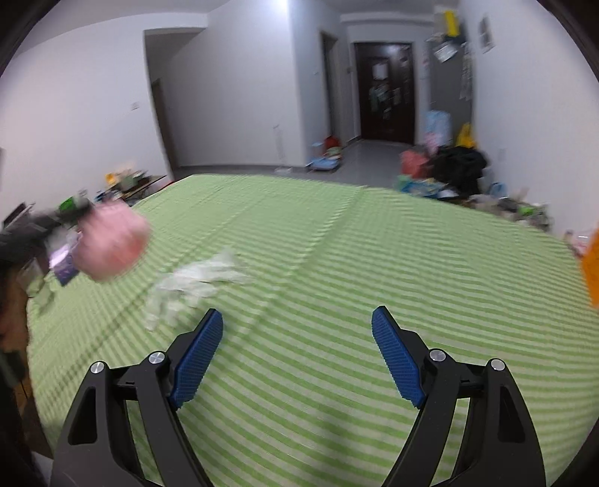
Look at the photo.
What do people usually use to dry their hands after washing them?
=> A towel
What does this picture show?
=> A black and blue gripper is held over a green striped cloth with a crumpled white item on it, in a cluttered white-walled room.
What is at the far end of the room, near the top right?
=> It is a dark brown door.
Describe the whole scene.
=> A large surface covered in green and white striped fabric fills the foreground, with a crumpled white item lying on it and a blurry pink object at the left. Two black gripper fingers with blue pads reach in from the bottom. Behind is a white-walled room with a dark door and assorted clutter along the right side.
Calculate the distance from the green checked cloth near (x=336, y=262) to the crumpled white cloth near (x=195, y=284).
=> Approximately 0.7ft.
